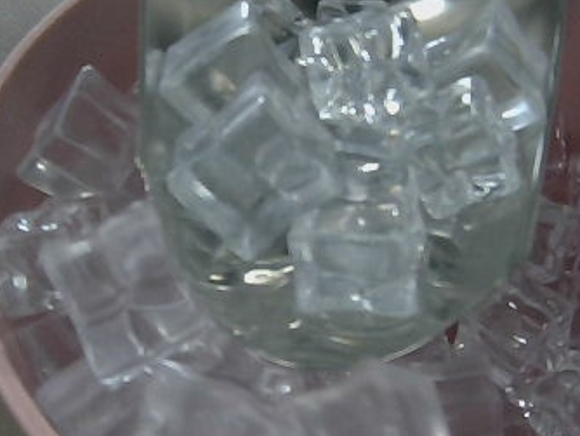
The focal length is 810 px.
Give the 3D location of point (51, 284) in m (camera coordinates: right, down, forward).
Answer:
(-0.052, 0.014, 0.173)

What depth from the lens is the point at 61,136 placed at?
19.0cm

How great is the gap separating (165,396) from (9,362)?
3.5 centimetres

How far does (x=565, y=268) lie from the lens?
0.720 ft

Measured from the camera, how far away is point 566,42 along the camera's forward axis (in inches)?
9.58

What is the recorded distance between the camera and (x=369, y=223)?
6.88 inches

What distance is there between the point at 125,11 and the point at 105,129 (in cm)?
3.1

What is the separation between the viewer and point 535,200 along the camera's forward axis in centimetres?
19.0

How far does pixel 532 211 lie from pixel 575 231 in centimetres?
4.3

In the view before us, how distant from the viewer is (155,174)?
0.181 m

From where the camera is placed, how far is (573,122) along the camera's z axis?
0.819 feet

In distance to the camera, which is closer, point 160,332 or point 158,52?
point 160,332

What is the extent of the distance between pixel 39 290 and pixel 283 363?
5.4 centimetres

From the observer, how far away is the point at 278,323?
173 mm

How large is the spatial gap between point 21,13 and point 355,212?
0.230 meters

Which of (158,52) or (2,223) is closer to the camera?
(2,223)

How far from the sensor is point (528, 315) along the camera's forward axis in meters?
0.208

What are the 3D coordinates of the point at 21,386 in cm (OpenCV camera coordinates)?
(-4.7, 2.9, 13.8)

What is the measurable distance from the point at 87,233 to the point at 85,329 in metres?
0.024

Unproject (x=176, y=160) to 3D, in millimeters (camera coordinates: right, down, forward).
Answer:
(-25, -13, 178)
